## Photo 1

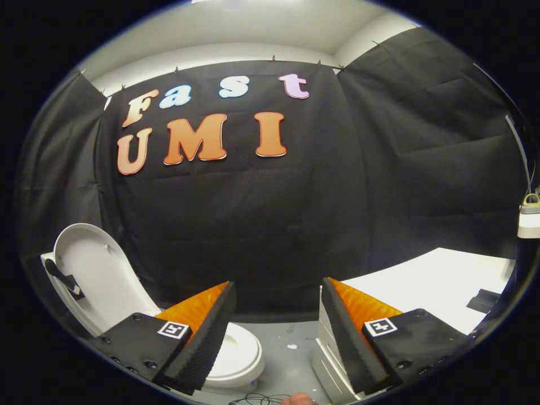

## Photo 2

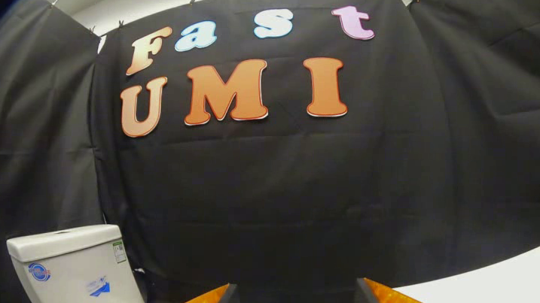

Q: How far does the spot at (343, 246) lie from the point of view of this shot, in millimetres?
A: 948 millimeters
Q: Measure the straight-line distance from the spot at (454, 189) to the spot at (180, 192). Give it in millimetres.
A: 1284 millimeters
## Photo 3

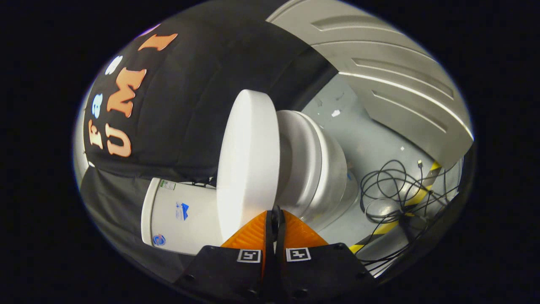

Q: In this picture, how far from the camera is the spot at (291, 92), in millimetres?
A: 883 millimeters
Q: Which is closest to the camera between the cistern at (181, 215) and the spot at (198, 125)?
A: the cistern at (181, 215)
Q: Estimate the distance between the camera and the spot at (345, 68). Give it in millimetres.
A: 258 millimeters
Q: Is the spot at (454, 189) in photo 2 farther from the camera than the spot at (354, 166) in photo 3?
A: yes
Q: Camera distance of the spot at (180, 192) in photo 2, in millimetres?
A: 1118 millimeters
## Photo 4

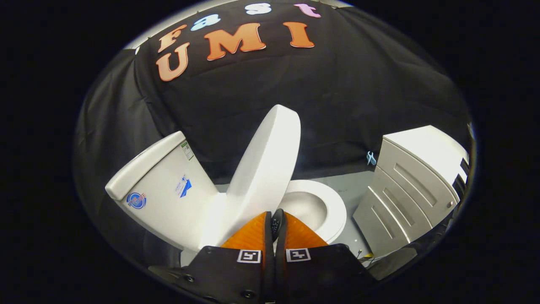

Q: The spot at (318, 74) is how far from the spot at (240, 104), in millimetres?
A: 574 millimeters
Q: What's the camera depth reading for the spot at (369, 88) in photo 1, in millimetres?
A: 954 millimeters
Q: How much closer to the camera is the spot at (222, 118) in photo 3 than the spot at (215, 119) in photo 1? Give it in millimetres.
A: 142 millimeters
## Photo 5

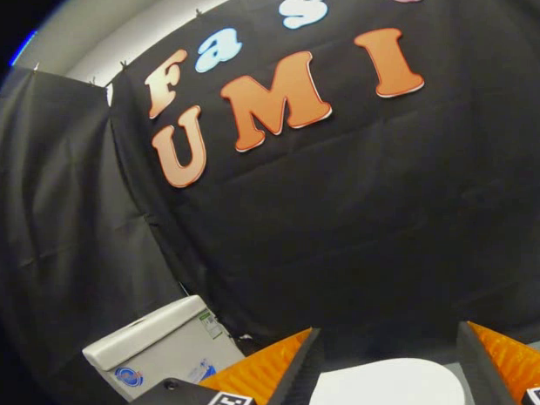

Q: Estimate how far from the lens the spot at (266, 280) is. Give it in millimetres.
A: 1176 millimeters
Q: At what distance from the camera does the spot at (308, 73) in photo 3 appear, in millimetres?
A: 794 millimeters
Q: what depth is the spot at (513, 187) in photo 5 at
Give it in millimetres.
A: 691 millimeters
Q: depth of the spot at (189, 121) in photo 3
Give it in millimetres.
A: 790 millimeters
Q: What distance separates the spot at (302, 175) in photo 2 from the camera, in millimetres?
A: 1023 millimeters
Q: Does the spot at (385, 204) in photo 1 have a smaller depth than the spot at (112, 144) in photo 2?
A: yes
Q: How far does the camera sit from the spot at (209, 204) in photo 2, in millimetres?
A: 1080 millimeters
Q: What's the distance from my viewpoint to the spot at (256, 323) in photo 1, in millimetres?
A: 953 millimeters
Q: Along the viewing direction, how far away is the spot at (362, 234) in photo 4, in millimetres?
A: 565 millimeters
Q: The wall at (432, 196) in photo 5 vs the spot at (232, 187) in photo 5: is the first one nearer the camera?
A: yes
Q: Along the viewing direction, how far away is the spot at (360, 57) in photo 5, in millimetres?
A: 900 millimeters
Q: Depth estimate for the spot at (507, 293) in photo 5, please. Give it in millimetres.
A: 721 millimeters
